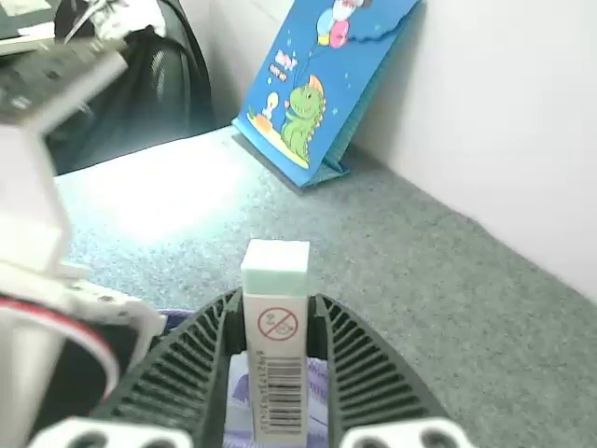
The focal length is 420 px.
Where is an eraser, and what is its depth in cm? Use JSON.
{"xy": [277, 358], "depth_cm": 12.5}
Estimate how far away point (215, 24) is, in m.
0.791
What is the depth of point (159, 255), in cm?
45.4
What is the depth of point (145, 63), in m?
0.611
